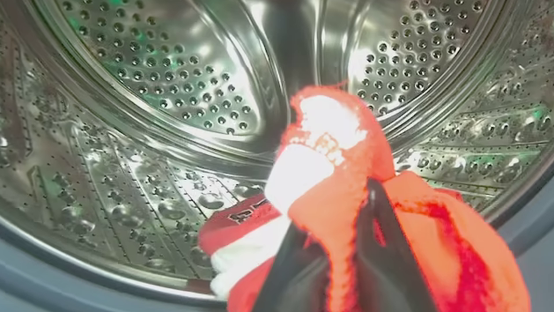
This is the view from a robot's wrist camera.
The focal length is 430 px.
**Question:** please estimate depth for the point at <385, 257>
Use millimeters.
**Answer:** 77

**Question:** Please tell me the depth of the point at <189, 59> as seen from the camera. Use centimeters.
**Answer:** 46.4

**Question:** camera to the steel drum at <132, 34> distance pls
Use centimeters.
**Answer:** 44.8

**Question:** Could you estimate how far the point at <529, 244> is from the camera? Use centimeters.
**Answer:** 17.7

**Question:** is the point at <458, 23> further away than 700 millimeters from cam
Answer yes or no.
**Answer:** no

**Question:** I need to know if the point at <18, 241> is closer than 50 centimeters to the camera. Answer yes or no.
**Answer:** yes

